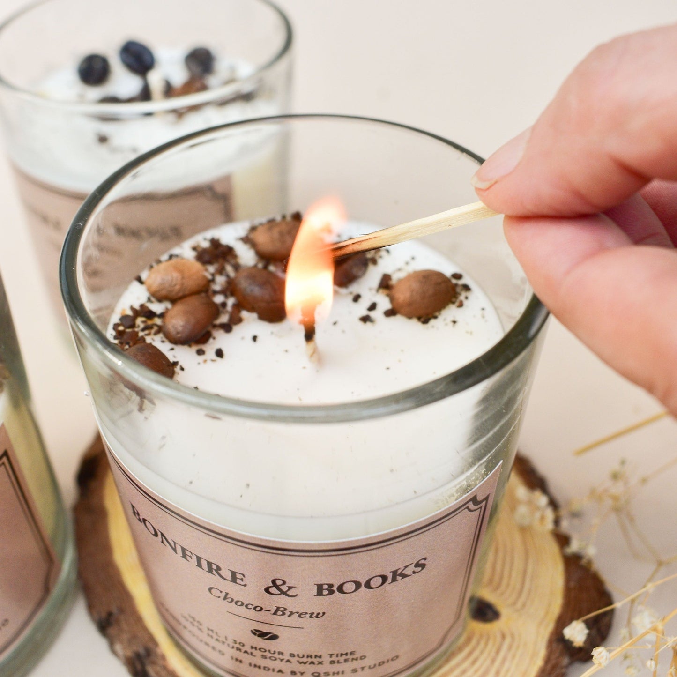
dist the coffee bean at pixel (422,293) to the wooden matchstick at pixel (413,229)? Measure in cm.
2.9 cm
What distance is the wooden matchstick at pixel (413,229) from the camera at? Measure in cm.
19.2 cm
What's the camera depth reading for the coffee bean at pixel (422,293)? Measure in cm.
21.9 cm
